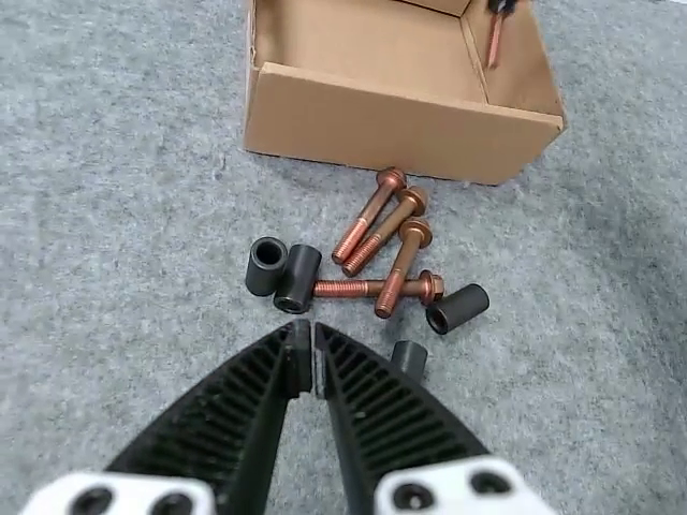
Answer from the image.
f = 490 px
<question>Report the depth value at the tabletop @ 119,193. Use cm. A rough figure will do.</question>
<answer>25cm</answer>
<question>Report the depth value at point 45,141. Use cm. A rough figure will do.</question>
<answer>25cm</answer>
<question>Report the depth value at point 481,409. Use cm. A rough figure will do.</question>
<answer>25cm</answer>
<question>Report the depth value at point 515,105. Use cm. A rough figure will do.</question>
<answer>31cm</answer>
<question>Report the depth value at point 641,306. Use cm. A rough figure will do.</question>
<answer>30cm</answer>
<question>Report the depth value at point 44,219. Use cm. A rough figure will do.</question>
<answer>24cm</answer>
